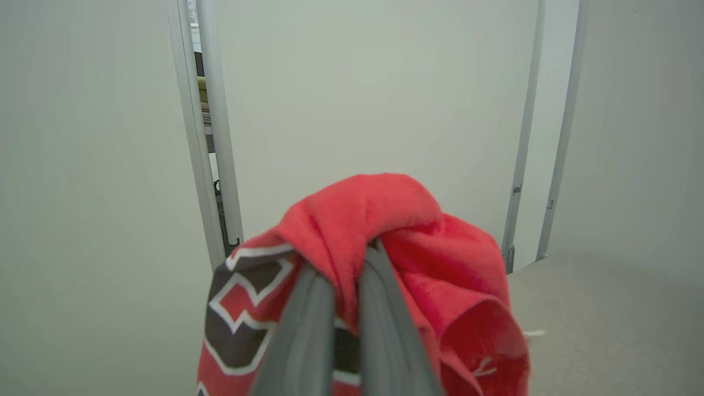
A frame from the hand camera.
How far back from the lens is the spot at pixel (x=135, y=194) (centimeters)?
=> 50.6 cm
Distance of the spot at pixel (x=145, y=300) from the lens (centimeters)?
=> 56.2 cm
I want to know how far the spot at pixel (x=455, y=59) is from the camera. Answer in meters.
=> 0.773 m
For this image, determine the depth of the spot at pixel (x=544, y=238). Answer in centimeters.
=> 99.6 cm
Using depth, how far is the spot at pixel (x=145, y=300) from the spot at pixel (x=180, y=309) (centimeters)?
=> 7.5 cm
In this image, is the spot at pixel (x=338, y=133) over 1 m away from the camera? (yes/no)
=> no
